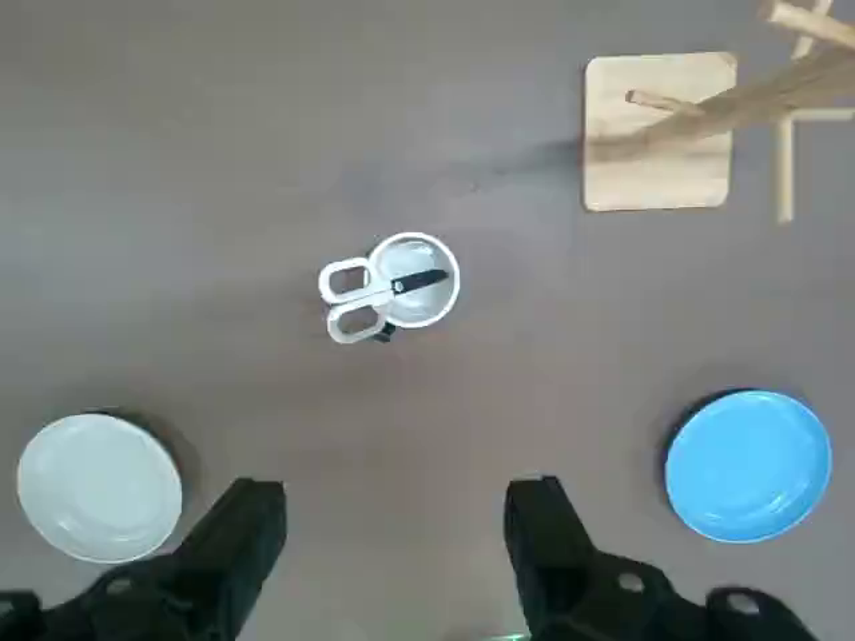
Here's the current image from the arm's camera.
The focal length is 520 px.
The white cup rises 9 cm from the table.
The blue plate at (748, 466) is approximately 20 cm in width.
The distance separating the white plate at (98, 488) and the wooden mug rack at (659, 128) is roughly 80 cm.
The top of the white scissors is 9 cm above the table.
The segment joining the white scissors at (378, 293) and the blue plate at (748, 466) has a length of 51 cm.
